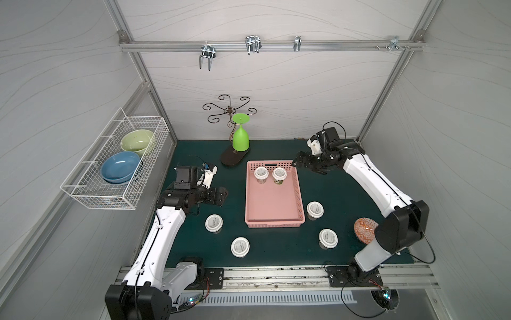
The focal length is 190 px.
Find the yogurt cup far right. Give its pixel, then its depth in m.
(279, 174), 0.997 m
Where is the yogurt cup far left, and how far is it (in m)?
(261, 173), 0.992 m
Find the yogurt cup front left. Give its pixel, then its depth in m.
(240, 247), 0.765 m
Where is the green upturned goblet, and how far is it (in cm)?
(239, 144), 93.2 cm
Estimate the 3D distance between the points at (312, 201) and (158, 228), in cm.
63.2
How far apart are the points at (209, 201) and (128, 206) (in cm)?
23.9
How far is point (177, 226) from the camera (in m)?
0.502
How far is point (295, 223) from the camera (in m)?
0.849
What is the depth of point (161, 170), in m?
1.116
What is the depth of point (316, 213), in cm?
85.4
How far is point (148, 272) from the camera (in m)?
0.400
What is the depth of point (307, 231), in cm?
90.8
